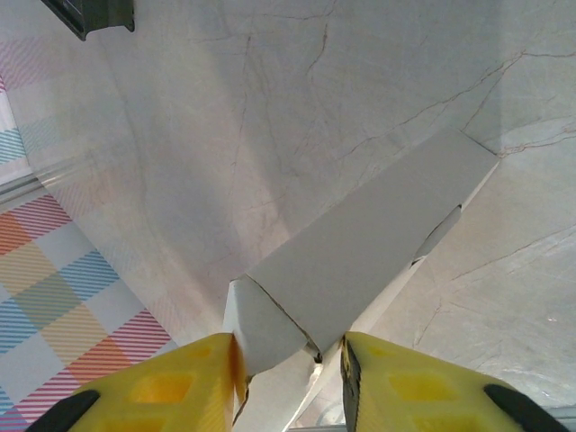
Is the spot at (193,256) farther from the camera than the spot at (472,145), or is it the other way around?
spot at (193,256)
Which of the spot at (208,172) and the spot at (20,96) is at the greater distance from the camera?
spot at (20,96)
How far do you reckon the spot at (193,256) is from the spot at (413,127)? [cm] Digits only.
31.6
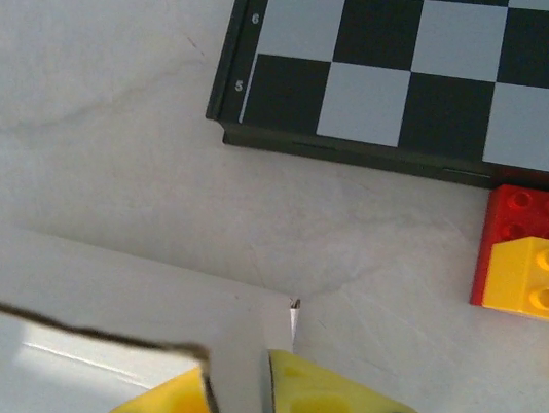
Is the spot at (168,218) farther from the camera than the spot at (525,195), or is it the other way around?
spot at (168,218)
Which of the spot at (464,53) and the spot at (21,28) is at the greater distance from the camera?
spot at (21,28)
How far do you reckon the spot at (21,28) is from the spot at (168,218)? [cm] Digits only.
18.8
